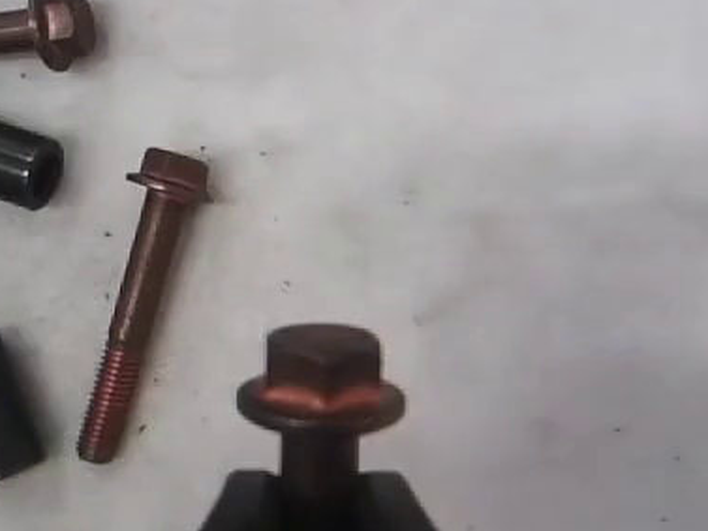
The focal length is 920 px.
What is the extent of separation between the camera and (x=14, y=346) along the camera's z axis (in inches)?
8.53

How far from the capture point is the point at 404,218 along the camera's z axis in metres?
0.216

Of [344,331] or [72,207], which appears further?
[72,207]

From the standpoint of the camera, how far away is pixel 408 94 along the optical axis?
219 millimetres

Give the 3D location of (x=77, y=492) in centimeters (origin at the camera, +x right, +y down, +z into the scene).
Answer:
(-6.5, 5.3, 21.3)

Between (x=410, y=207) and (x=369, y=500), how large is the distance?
0.389 feet

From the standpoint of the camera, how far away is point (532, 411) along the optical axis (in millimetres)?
212

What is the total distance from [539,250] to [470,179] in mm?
23

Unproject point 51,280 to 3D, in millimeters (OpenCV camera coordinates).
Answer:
(-72, 4, 218)

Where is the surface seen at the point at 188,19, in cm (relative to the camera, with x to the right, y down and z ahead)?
(-4.0, -5.9, 22.2)

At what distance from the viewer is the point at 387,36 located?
220mm

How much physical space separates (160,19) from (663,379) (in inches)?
5.70

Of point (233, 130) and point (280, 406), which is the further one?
point (233, 130)

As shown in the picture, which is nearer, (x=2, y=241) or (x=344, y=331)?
(x=344, y=331)

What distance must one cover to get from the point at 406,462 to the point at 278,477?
10.6 cm

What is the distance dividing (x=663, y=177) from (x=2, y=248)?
15.6cm

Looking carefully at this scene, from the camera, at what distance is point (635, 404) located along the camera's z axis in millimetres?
211

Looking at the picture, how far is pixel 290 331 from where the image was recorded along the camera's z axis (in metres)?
0.111

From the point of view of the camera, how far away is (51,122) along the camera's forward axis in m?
0.221

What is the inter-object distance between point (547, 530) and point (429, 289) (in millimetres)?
60

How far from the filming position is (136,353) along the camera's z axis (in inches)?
8.21
